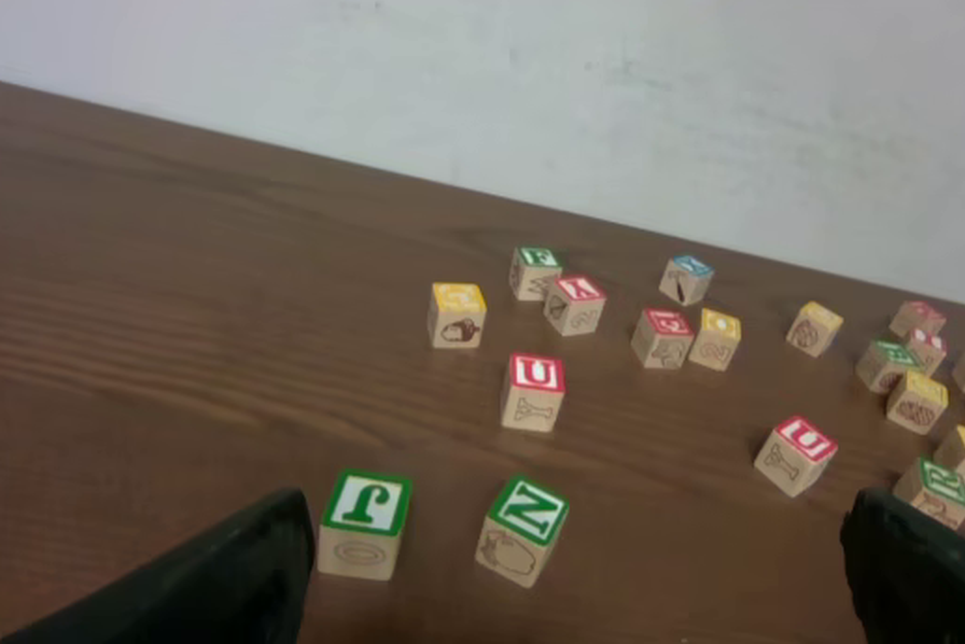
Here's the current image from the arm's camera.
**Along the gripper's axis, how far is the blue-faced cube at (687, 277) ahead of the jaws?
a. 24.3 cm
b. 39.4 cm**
b

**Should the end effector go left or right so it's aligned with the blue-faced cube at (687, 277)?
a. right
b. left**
a

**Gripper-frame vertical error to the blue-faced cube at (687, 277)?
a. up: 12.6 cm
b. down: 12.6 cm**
b

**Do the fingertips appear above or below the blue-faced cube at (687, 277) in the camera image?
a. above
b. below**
b

